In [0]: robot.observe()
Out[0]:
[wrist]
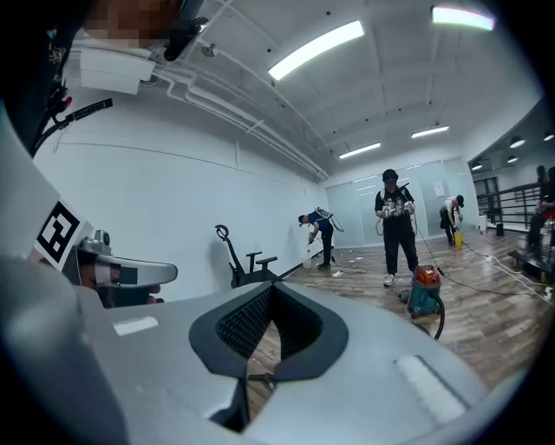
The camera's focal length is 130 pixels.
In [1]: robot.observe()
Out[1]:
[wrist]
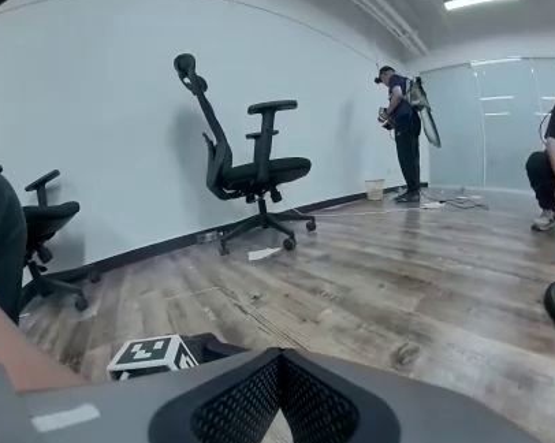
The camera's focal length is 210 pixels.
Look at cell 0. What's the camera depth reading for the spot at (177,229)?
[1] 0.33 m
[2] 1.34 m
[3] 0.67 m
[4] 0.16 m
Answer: [2]
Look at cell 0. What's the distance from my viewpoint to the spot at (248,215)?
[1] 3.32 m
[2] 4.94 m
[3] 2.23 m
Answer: [3]
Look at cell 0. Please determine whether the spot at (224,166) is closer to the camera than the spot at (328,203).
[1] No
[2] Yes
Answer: [2]
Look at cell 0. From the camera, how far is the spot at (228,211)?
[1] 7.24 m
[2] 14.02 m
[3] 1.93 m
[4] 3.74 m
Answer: [3]
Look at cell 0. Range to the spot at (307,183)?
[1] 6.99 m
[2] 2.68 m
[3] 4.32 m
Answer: [3]
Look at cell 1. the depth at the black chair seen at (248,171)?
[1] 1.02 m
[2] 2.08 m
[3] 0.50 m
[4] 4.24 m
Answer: [1]
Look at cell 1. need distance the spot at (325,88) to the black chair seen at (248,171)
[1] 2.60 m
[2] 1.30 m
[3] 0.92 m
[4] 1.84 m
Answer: [4]
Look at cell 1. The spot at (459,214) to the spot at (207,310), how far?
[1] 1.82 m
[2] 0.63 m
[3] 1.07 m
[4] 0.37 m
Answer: [1]
